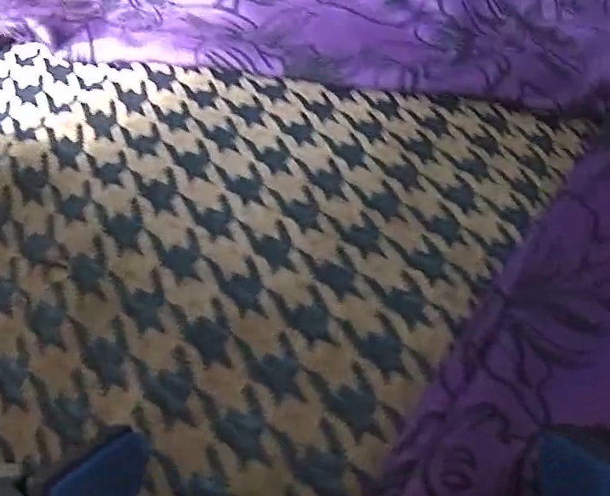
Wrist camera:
1. Say whether the point at [575, 1] is located less than 900 mm from the camera that shot this.
Yes
2. Camera distance of the point at [433, 270], in millimeters?
Around 218 mm
3. Distance of the point at [316, 411] from camera < 70 mm?
No
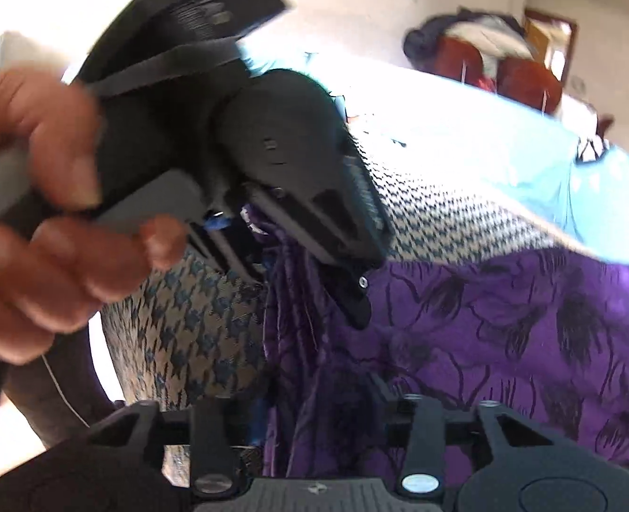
4. Say whether the point at [218, 445] is located less than 28 mm from the camera that shot this.
No
5. Camera distance of the point at [532, 287], in millimeters?
Around 222 mm
6. Distance of the point at [156, 418] from camera < 50 mm?
No
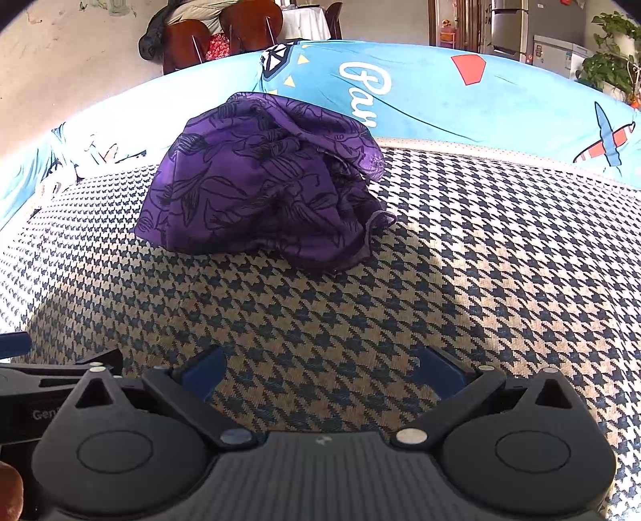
7. Say whether the point at [503, 137] is located less than 700 mm from the camera that shot this.
Yes
8. Camera distance of the point at [139, 449], in millimeters?
Around 45 mm
9. Distance of the point at [104, 311] from camera < 170 mm?
No
